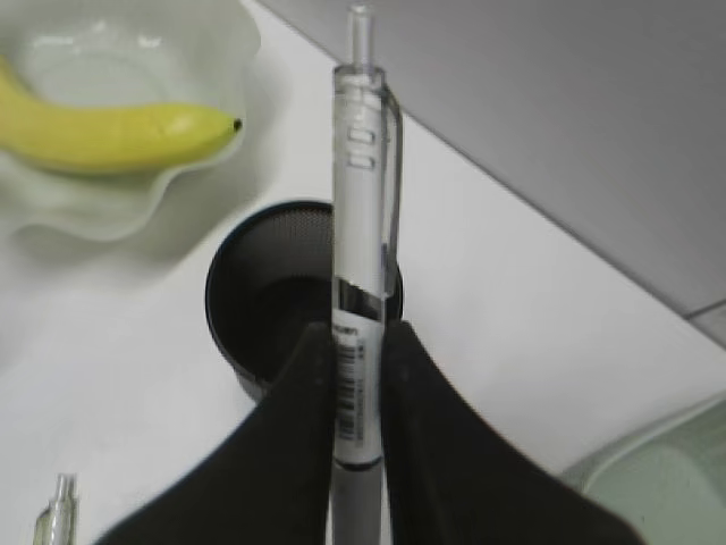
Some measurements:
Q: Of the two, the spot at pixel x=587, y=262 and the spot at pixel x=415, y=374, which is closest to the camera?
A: The spot at pixel x=415, y=374
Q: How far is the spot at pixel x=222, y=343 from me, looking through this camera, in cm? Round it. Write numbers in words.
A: Twenty-two centimetres
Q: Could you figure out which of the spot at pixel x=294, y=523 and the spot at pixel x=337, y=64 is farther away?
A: The spot at pixel x=337, y=64
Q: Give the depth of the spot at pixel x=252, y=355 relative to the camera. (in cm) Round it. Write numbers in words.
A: Thirty centimetres
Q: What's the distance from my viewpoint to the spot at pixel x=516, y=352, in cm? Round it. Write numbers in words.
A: Thirty-three centimetres
